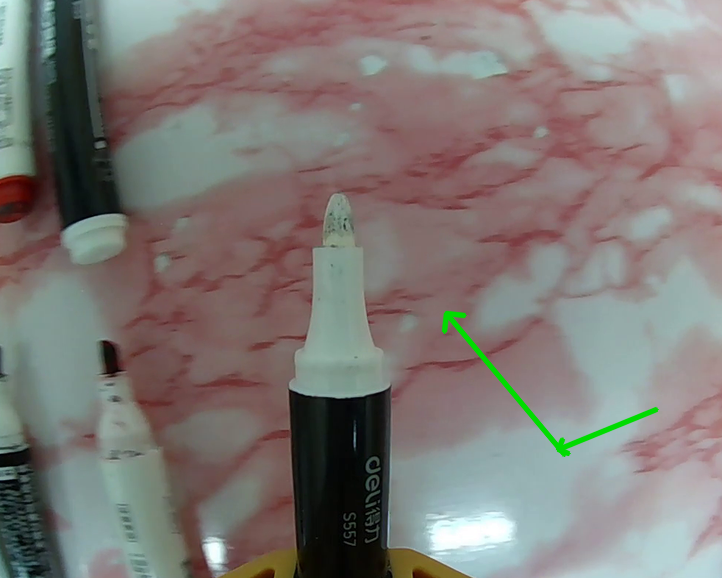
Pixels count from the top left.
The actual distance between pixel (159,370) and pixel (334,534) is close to 6.2 centimetres.
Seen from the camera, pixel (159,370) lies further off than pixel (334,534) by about 4.3 centimetres.
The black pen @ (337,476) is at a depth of 6.5 centimetres.
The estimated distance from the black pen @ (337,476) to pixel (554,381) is 7.2 centimetres.
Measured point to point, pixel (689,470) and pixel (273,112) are 15.5 centimetres apart.
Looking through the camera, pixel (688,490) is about 11.7 centimetres away.
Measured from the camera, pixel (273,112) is 11.2 centimetres away.
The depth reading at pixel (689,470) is 11.7 centimetres.
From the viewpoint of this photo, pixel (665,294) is 11.9 centimetres away.
